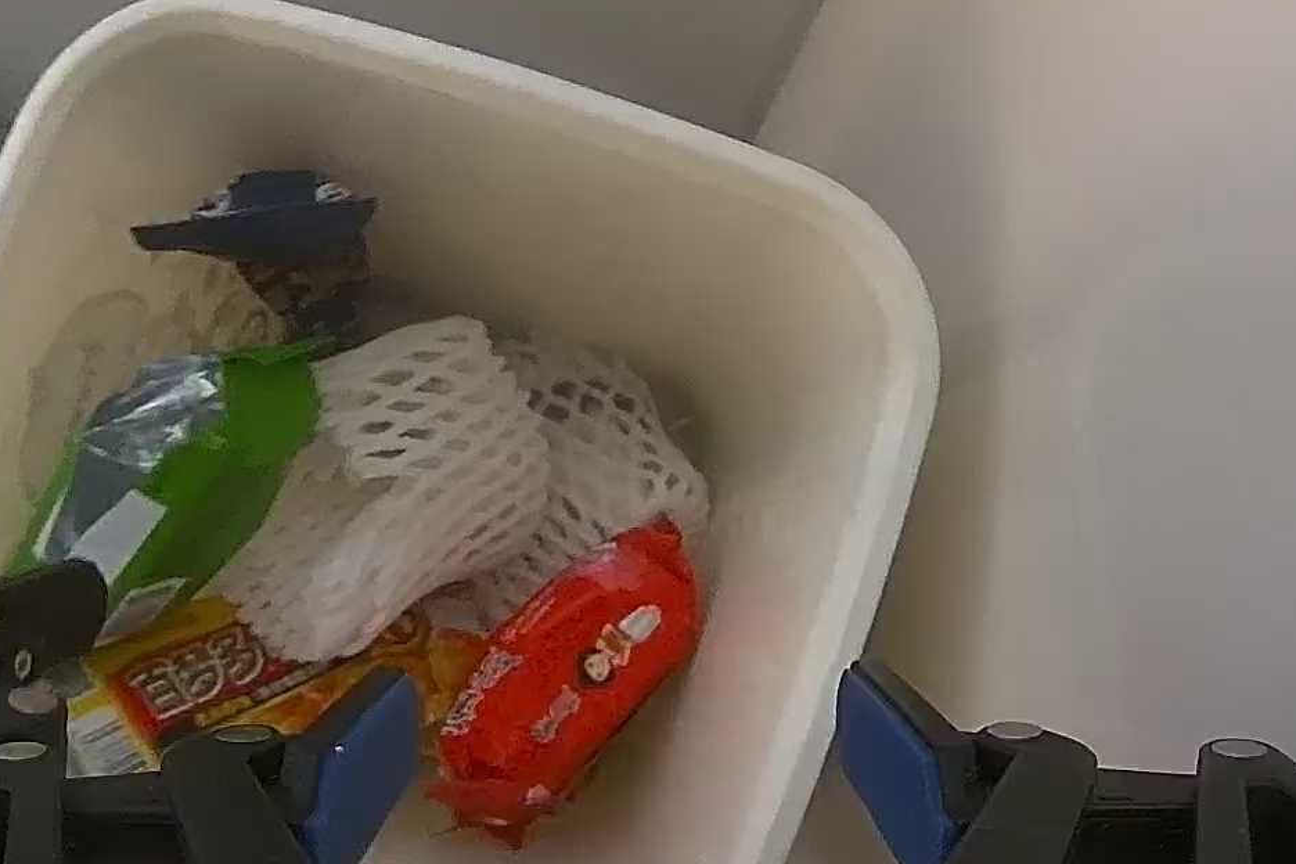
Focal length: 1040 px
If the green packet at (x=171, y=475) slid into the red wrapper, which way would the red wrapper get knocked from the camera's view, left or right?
right
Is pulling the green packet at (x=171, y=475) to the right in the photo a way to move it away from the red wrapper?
no
